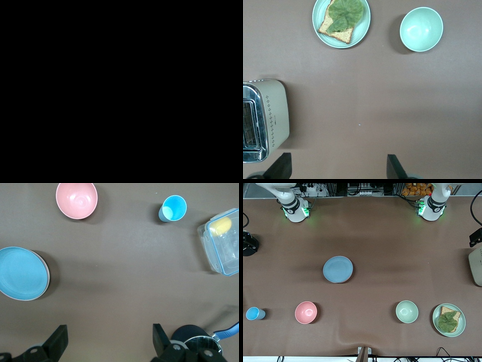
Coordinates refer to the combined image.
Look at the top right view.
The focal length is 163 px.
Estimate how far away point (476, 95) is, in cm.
59.5
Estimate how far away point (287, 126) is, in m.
0.628
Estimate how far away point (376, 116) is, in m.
0.631
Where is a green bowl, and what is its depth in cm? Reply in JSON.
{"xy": [421, 29], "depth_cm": 55.0}
